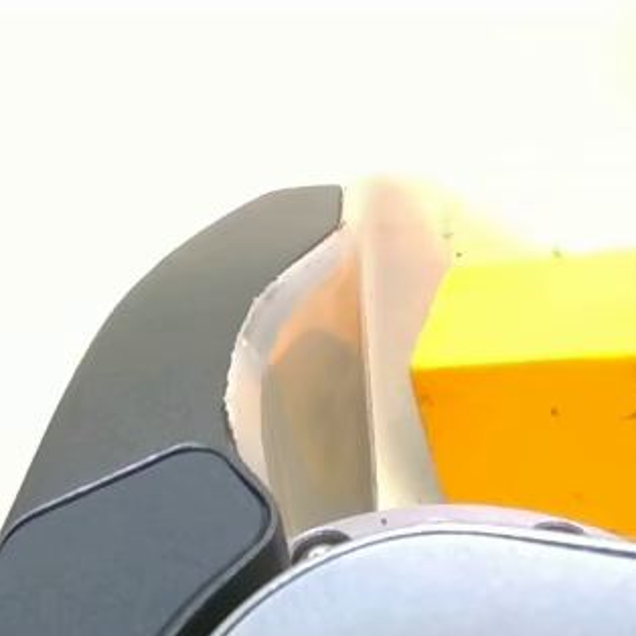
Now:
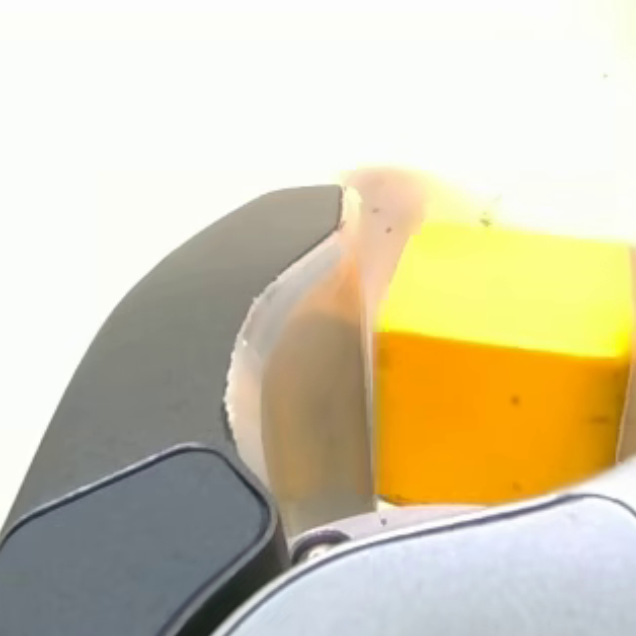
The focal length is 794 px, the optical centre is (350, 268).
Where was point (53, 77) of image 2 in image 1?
[138, 85]
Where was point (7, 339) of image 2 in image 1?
[58, 337]
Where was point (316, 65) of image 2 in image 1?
[401, 90]
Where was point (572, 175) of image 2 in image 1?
out of view
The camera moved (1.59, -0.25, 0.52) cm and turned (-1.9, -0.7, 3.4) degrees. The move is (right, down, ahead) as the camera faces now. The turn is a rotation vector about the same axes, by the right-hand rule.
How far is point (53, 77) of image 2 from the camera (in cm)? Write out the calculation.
In image 1: (138, 85)
Lens distortion: small
Without the rotation = (138, 85) rotated by (1.9, 0.7, -3.4) degrees = (135, 70)
Shift in x = 135 − 53 = 82 px
Pixels from centre = 135 − 350 = -215 px
Depth = (focal length × move right − pixels from centre × move ahead) ÷ shift = (794 × 1.59 − (-215) × 0.52) ÷ 82 = (1262.46 − (-111.8)) ÷ 82 = 1374.26 ÷ 82 = 16.8 cm
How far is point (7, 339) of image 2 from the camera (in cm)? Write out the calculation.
In image 1: (58, 337)
Lens distortion: small
Without the rotation = (58, 337) rotated by (1.9, 0.7, -3.4) degrees = (74, 327)
Shift in x = 74 − 7 = 67 px
Pixels from centre = 74 − 350 = -276 px
Depth = (focal length × move right − pixels from centre × move ahead) ÷ shift = (794 × 1.59 − (-276) × 0.52) ÷ 67 = (1262.46 − (-143.52)) ÷ 67 = 1405.98 ÷ 67 = 21.0 cm
